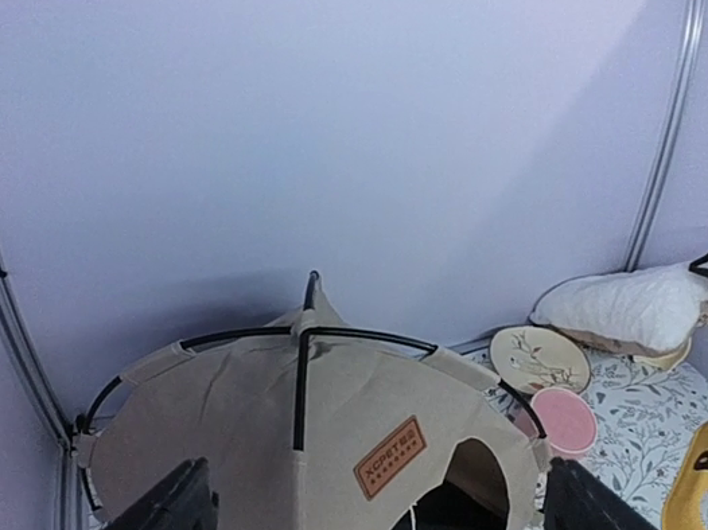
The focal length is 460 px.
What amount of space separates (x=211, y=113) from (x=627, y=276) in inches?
28.64

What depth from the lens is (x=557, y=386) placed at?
723 millimetres

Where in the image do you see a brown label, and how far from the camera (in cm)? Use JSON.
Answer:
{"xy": [389, 456], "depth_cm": 30.0}

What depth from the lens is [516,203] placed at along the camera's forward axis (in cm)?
72.7

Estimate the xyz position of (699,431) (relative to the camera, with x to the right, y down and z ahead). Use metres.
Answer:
(0.609, 0.302, 0.619)

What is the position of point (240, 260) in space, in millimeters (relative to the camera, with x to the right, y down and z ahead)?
(-150, -6, 596)

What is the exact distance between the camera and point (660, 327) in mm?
592

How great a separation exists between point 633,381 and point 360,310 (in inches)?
21.34

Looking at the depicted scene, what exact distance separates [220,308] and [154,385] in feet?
0.99

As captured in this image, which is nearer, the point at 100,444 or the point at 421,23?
the point at 100,444

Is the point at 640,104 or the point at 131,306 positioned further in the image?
the point at 640,104

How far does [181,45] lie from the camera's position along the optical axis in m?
0.44

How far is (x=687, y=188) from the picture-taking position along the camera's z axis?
785 mm

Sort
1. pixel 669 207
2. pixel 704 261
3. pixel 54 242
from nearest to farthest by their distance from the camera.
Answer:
pixel 54 242
pixel 704 261
pixel 669 207

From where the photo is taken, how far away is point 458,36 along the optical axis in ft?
1.79

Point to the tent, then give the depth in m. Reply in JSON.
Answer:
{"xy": [356, 451], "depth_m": 0.282}

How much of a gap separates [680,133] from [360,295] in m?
0.76

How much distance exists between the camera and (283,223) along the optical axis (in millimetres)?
593

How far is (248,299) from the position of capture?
0.63m
